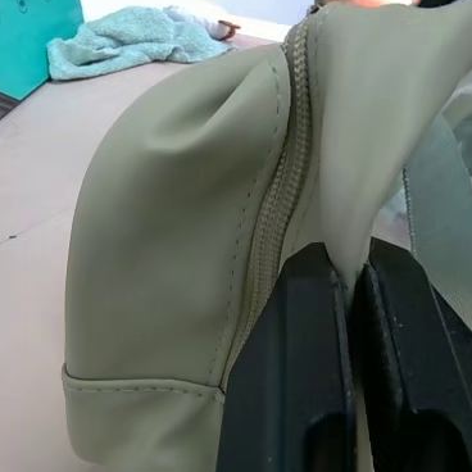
Please, the length of the pale teal cloth at (136, 36)? Answer: Roughly 18.8 centimeters.
Which is the far one, the pale teal cloth at (136, 36) or the zipper at (281, 196)? Answer: The pale teal cloth.
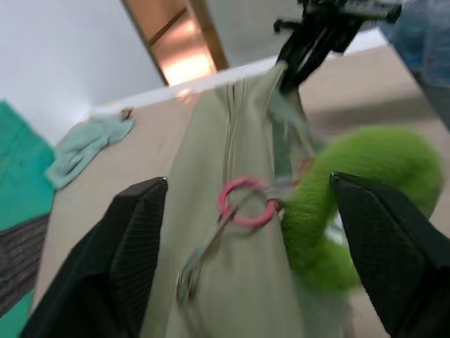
Which is the far one, the green plush keychain or the pale teal cloth at (99, 133)? Answer: The pale teal cloth.
